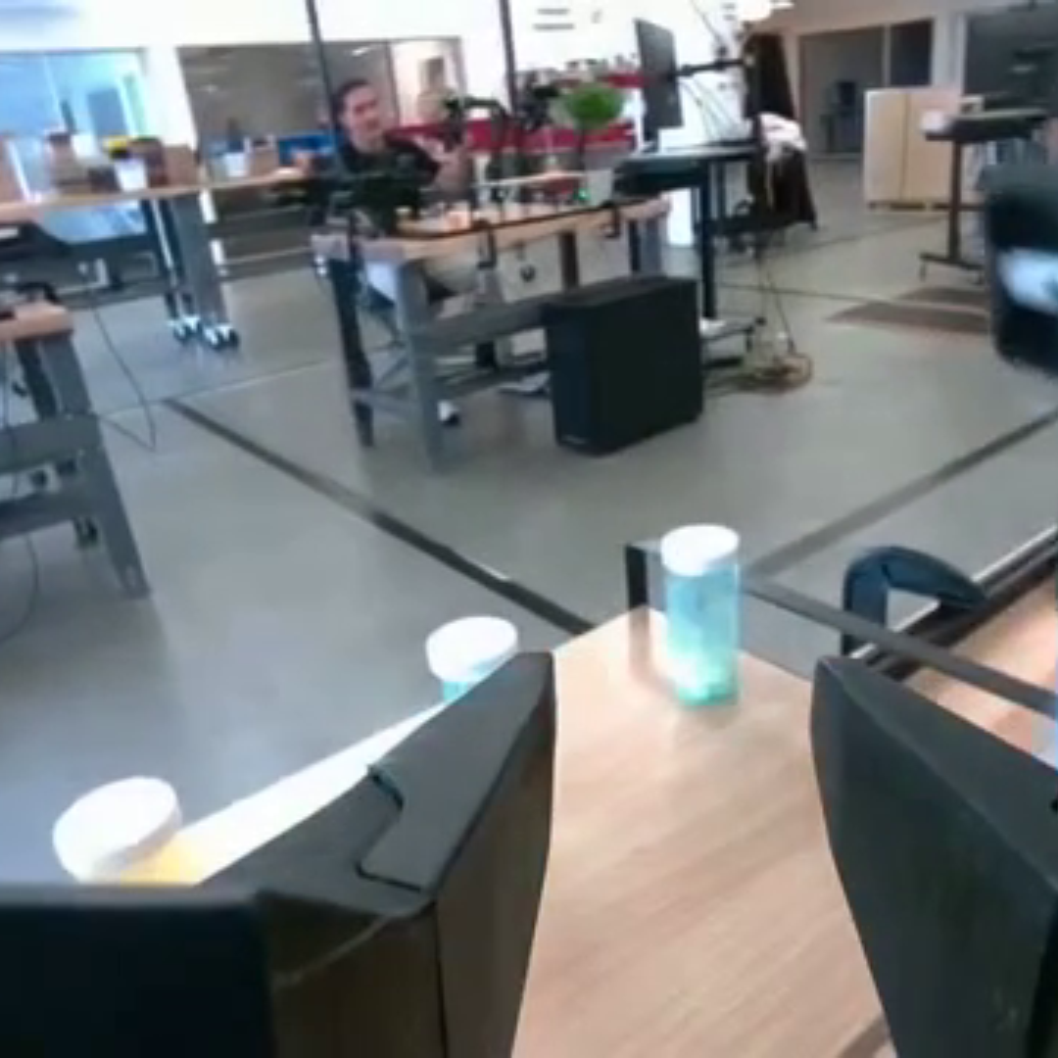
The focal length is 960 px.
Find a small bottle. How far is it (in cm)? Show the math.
Position in the image: (703, 545)
Edges: (700, 527), (700, 703)
Span in the image = 703 - 527 = 176 px
Real span ≈ 6.7 cm
Depth = focal length × real span / span in the image = 960 × 6.7 / 176 = 36.5 cm
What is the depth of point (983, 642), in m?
0.640
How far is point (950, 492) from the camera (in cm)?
292.4
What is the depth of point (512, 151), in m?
3.555
